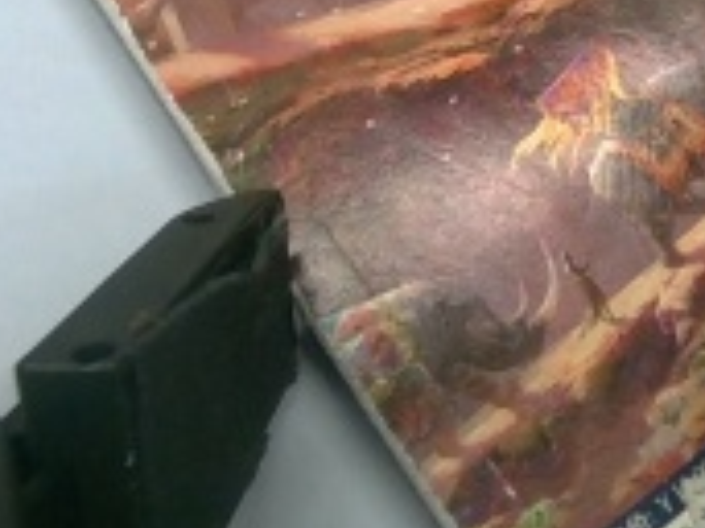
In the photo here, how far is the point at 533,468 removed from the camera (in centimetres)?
9.6

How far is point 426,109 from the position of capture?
0.10 metres

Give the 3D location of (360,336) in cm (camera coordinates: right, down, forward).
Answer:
(0.1, 0.8, 10.5)

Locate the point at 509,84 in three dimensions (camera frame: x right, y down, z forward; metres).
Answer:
(0.019, -0.022, 0.107)

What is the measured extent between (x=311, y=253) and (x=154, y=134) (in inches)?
1.09

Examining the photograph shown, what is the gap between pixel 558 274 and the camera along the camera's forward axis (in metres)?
0.10

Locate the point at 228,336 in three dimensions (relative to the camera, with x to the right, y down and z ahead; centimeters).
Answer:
(-1.0, 0.6, 7.9)

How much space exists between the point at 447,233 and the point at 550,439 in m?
0.03

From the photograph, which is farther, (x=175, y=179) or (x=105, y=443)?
(x=175, y=179)

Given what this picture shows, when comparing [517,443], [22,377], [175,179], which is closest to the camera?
[22,377]

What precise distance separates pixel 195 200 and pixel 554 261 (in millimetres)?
46

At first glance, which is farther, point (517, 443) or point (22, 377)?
point (517, 443)

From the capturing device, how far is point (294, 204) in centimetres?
11.5

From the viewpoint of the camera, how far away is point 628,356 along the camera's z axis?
0.10 meters

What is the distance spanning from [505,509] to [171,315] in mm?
46

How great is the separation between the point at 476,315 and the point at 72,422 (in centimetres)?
5.3

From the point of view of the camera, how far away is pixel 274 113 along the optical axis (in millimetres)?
120

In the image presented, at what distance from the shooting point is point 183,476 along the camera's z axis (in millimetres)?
73

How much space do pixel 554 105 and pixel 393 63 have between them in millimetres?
20

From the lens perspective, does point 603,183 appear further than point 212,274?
Yes

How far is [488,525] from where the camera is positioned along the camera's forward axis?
0.10 meters

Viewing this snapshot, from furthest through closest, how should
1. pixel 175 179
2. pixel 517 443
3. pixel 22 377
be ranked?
pixel 175 179 → pixel 517 443 → pixel 22 377

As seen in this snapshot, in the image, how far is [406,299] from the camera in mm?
109
